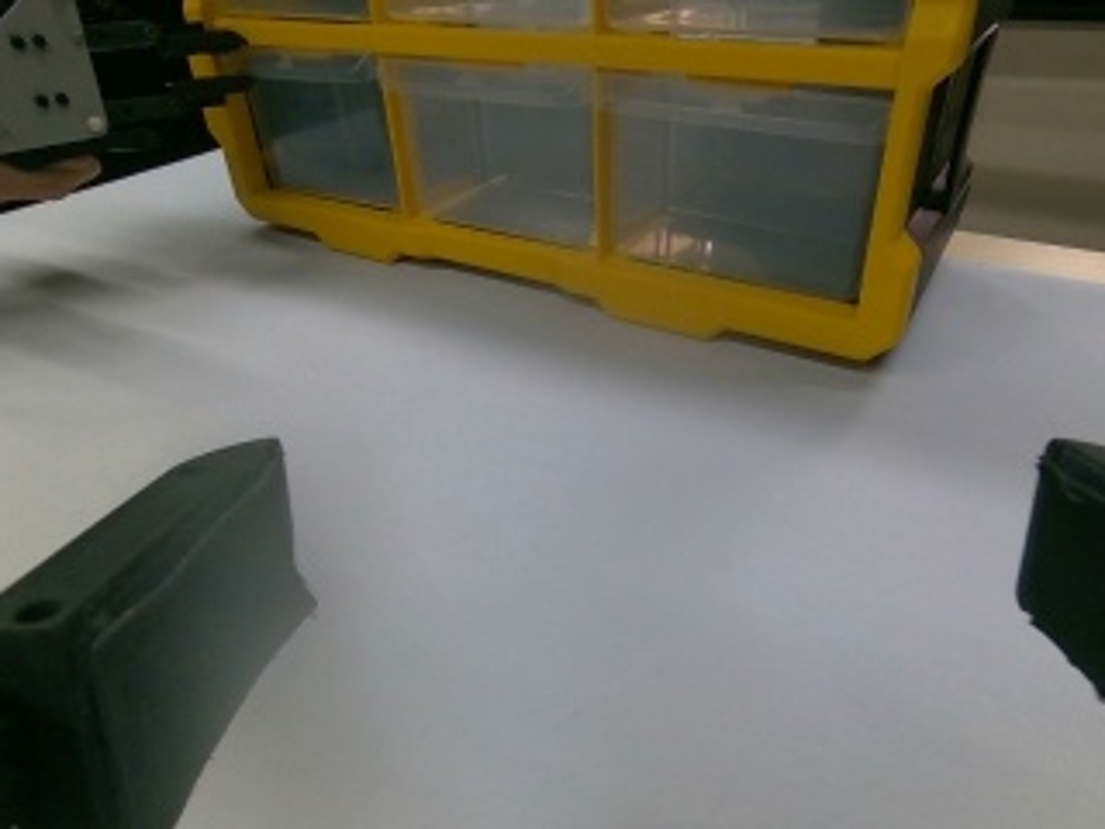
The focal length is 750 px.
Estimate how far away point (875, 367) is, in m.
0.308
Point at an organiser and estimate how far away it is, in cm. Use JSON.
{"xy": [685, 160], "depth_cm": 31.1}
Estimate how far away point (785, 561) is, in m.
0.222
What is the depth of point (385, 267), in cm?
40.9
